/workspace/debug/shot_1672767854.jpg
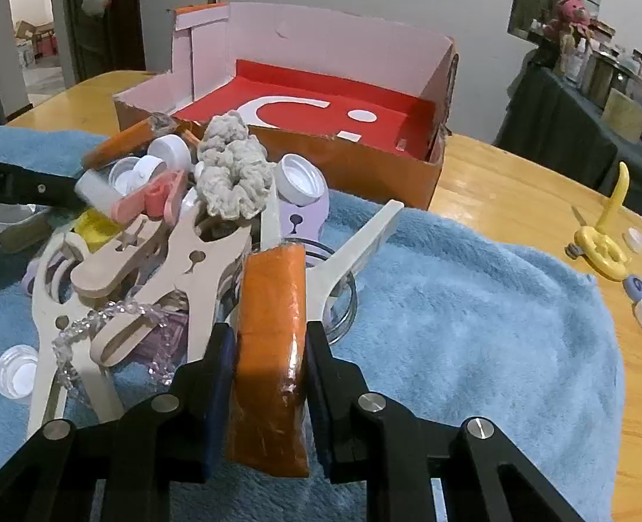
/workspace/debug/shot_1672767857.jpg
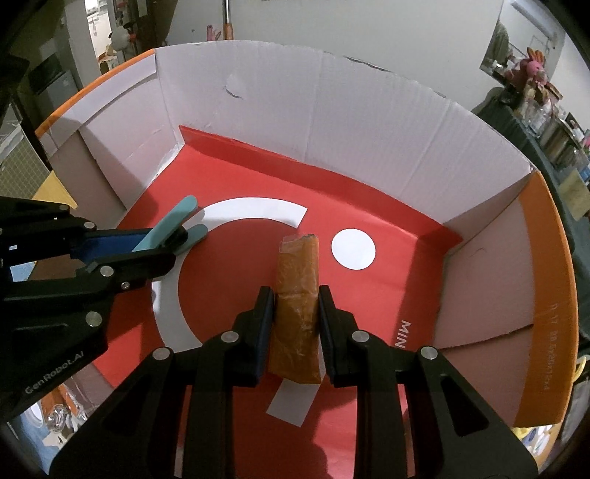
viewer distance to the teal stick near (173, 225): 0.118 meters.
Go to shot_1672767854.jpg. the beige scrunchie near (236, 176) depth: 0.166 meters.
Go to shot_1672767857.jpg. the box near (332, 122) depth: 0.124 meters.
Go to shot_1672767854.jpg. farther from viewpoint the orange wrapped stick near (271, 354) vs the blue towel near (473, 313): The blue towel.
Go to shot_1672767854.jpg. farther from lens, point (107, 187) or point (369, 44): Point (369, 44).
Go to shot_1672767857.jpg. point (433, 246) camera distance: 0.158 meters.
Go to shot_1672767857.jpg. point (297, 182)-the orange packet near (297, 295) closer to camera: The orange packet near (297, 295).
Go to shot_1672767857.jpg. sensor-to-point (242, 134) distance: 0.160 meters.
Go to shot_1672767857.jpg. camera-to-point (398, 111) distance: 0.100 meters.
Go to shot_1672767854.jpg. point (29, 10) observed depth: 2.665 meters.
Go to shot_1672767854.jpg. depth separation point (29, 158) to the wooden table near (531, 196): 0.068 meters.
